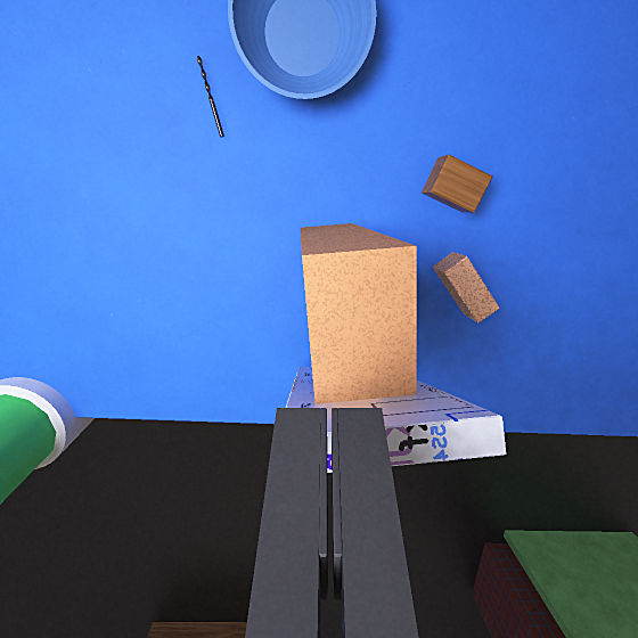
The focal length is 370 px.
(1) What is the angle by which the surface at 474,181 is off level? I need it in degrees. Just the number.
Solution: 0
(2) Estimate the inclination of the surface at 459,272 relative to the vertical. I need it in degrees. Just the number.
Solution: 90
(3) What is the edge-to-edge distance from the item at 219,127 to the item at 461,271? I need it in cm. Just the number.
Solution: 20.7
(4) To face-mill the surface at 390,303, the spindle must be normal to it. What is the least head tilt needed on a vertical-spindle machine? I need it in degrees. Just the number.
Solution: 0
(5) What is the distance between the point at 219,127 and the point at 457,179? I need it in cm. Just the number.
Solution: 19.1
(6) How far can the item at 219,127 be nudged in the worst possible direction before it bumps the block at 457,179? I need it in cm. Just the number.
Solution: 16.8
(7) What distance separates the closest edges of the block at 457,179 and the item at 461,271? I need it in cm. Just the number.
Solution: 3.4
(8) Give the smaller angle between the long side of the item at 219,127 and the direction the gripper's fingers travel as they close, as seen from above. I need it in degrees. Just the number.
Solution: 77
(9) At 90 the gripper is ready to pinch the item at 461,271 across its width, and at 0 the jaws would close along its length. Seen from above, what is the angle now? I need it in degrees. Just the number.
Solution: 54
